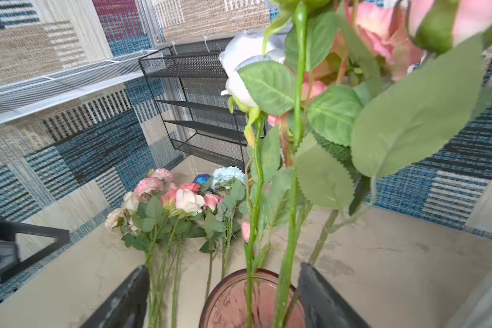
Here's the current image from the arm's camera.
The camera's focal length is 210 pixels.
To bring the fingertips to the stem at (300, 14), the gripper must move 1.9 inches to the right, 4.2 inches up and 3.8 inches forward.
To be level with the big leaf at (410, 120), the gripper must still advance 1.5 inches.
With the gripper as reference, the big leaf at (410, 120) sits to the right.
